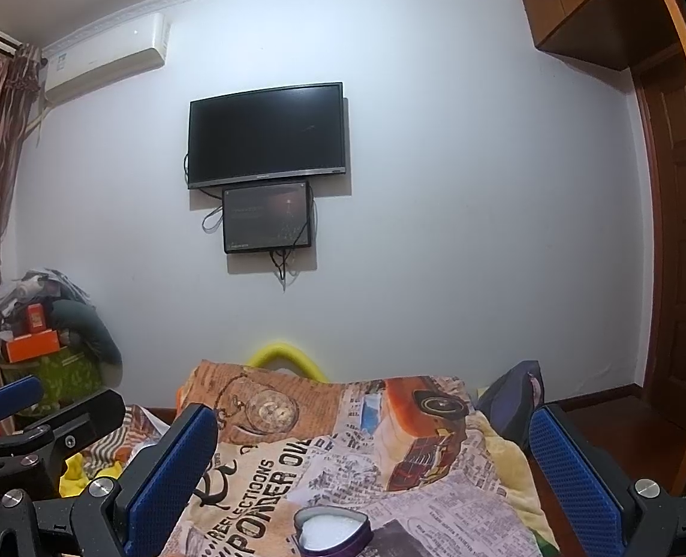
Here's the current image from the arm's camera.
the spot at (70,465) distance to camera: 0.590 meters.
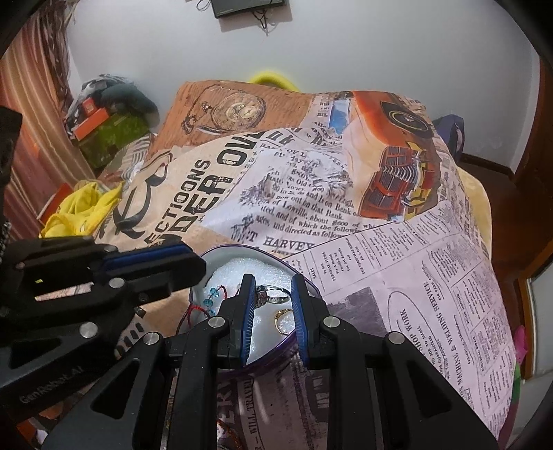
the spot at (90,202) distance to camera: 0.483 meters.
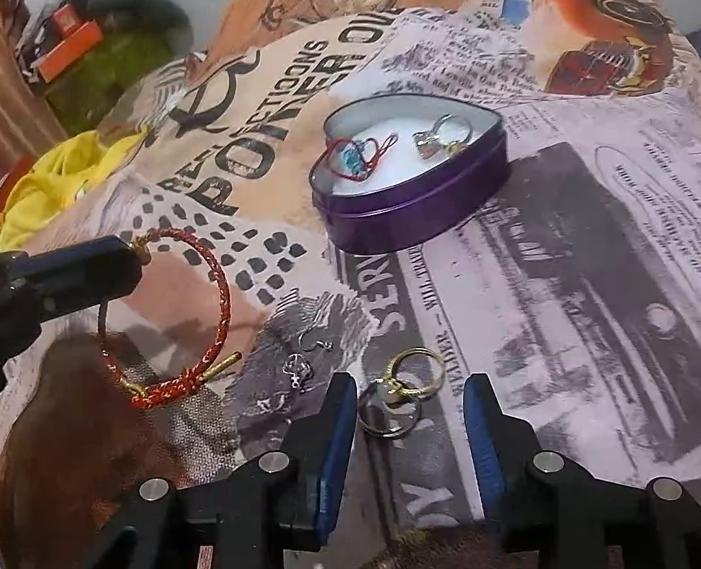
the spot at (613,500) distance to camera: 0.058 meters.
